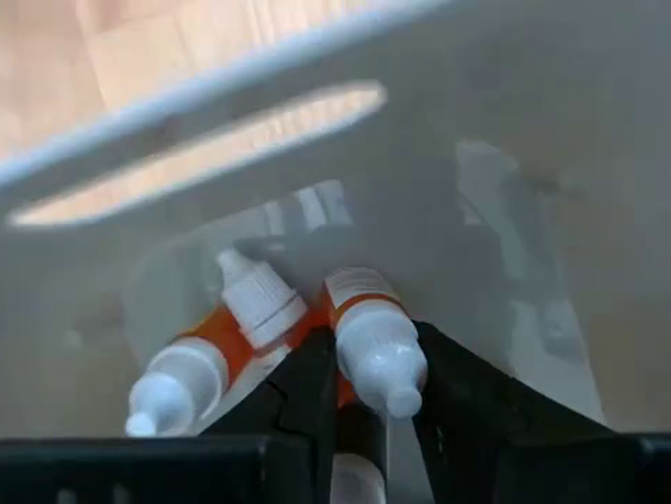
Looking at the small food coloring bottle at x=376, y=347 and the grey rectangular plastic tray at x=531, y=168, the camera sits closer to the small food coloring bottle.
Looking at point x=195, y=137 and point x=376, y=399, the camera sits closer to point x=376, y=399.
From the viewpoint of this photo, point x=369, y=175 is 4.7 inches away.
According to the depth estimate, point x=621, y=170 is 4.4 inches from the camera.
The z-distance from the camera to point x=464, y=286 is 4.7 inches.
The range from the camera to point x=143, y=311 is 5.2 inches.
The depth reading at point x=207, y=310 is 5.1 inches.
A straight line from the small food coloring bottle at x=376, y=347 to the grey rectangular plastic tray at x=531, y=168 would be 2.5 inches long.
